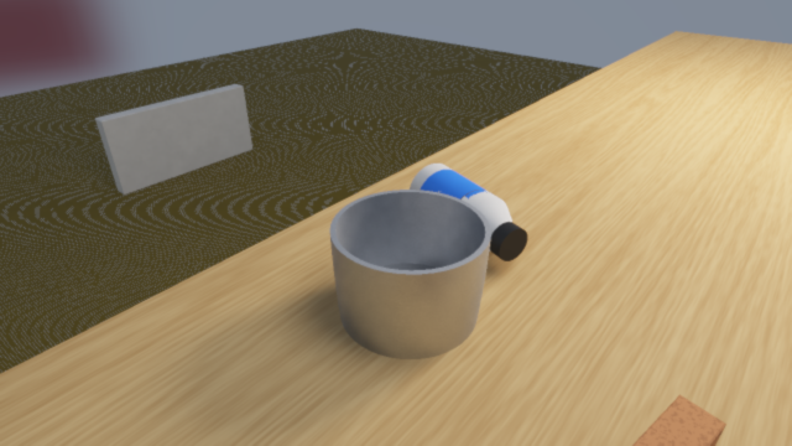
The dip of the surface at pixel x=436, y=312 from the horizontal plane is 88°.
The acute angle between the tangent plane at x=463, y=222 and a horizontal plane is 89°.
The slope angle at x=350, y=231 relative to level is 89°.
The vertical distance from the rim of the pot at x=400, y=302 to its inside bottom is 65 mm.
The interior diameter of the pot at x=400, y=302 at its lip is 100 mm.
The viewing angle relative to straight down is 59°.
